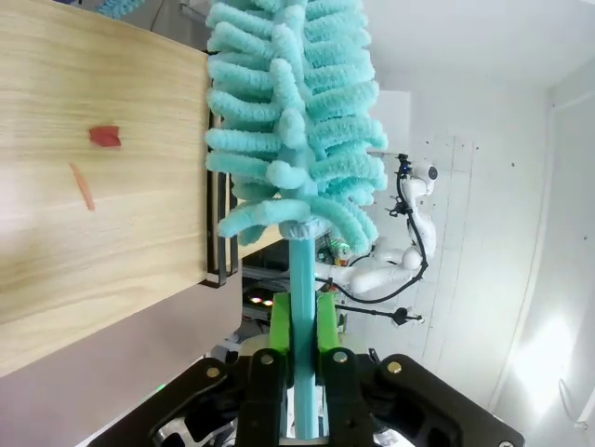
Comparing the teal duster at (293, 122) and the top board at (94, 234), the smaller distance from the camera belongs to the teal duster.
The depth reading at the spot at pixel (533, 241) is 279 centimeters.
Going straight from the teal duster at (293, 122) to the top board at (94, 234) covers 15 centimeters.
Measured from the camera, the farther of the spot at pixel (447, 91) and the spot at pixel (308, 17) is the spot at pixel (447, 91).
